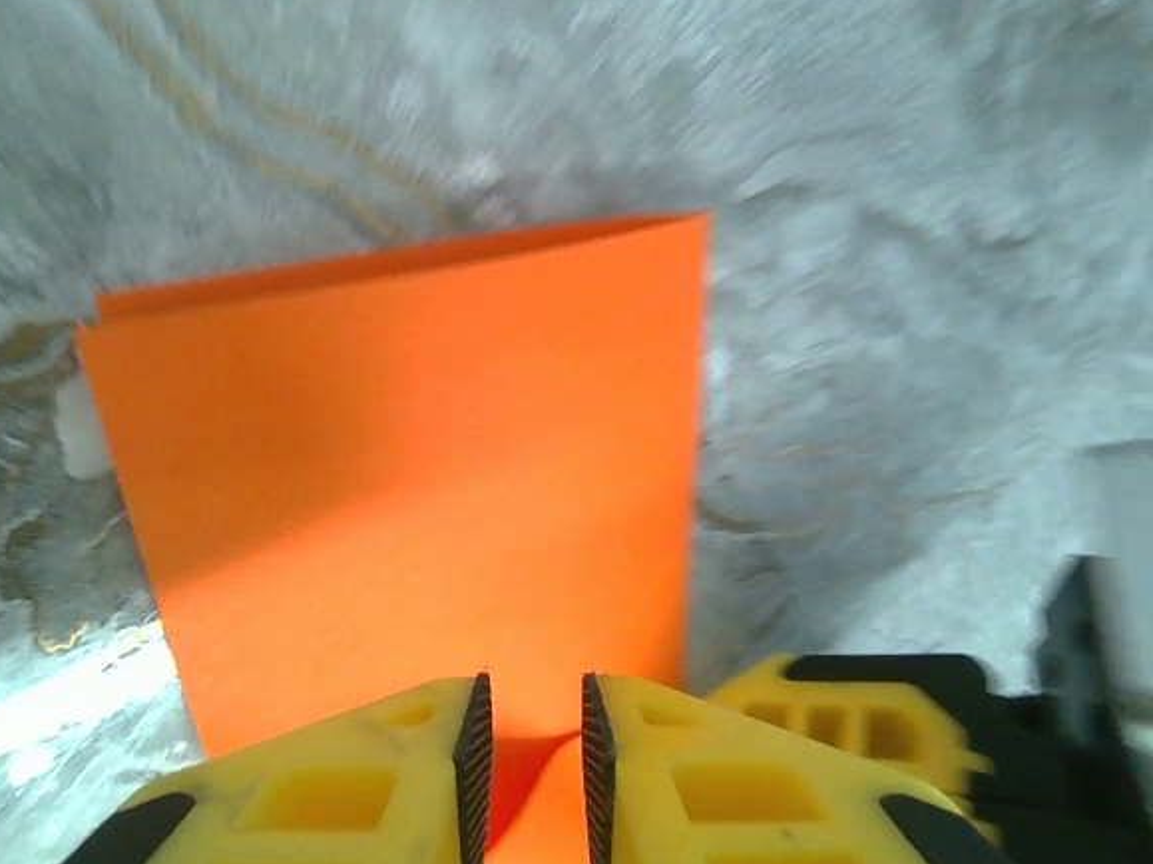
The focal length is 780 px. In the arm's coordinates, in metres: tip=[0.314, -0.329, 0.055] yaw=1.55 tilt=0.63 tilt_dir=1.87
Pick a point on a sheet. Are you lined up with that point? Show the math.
Sheet: pixel (409, 462)
Spot straight below the gripper: (398, 595)
Gap right in the picture: about 0.003 m
Gap up in the picture: about 0.021 m
Picture right, in the arm's axes = (cos(yaw), sin(yaw)) = (cos(1.55), sin(1.55)) = (0.021, 1.000)
Picture up, in the arm's axes = (-sin(yaw), cos(yaw)) = (-1.000, 0.021)
Move = gap right * picture right + gap up * picture up = 0.003 * (0.021, 1.000) + 0.021 * (-1.000, 0.021) = (-0.021, 0.003) m
Goal = tip + move = (0.314, -0.329) + (-0.021, 0.003) = (0.293, -0.326) m
Distance to move = sqrt((-0.021)^2 + 0.003^2) = 0.021 m
Lined up (within 0.02 m)? 0.021 >= 0.02, so no
